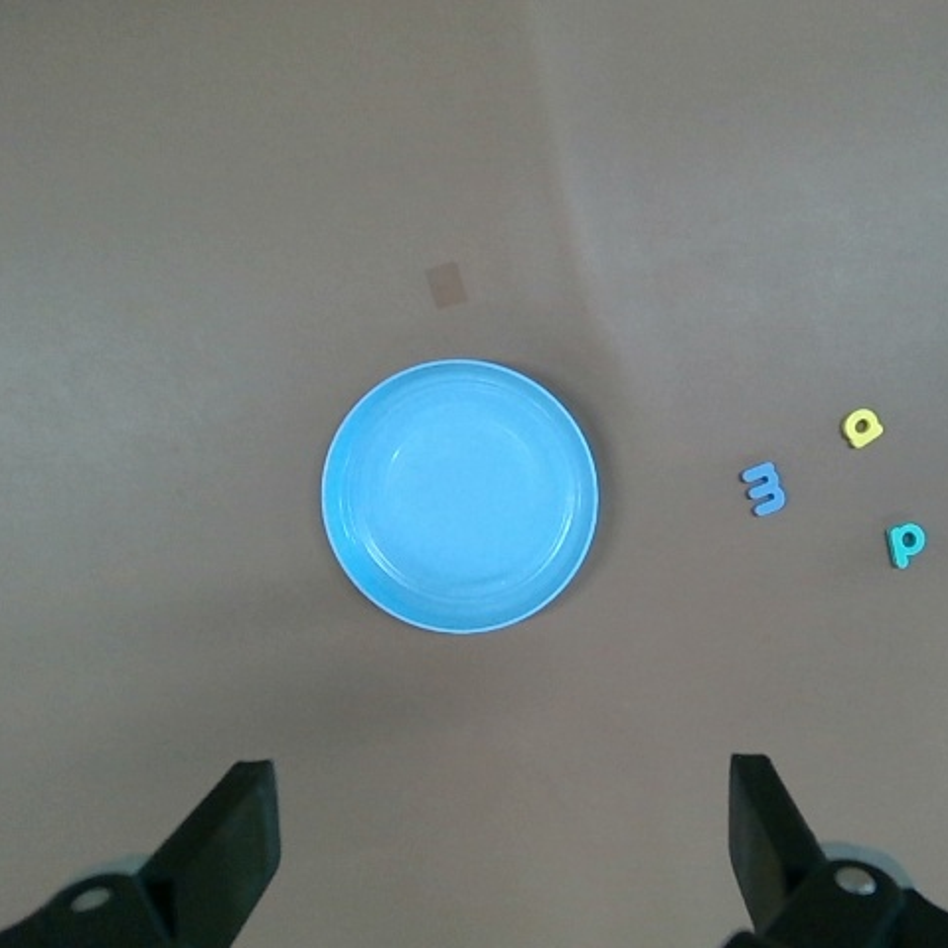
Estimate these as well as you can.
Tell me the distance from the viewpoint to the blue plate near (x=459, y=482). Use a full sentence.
The estimated depth of the blue plate near (x=459, y=482) from the camera is 56.7 centimeters.
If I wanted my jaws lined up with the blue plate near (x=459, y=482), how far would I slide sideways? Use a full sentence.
The arm's lateral step to align the jaws with the blue plate near (x=459, y=482) is 6.2 centimeters left.
